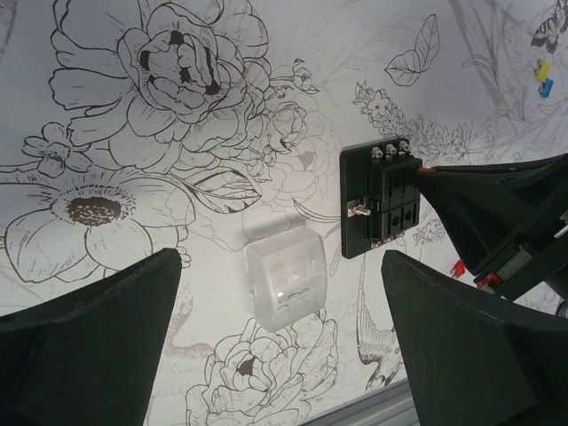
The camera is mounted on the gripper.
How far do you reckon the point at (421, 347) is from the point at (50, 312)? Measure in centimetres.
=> about 10.2 centimetres
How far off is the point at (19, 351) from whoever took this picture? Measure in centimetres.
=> about 6.0 centimetres
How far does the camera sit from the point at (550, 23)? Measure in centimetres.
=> about 36.1 centimetres
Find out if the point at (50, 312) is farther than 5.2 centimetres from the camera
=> yes
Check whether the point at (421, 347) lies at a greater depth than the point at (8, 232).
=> no
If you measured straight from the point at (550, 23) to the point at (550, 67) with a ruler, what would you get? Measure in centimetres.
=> about 4.7 centimetres
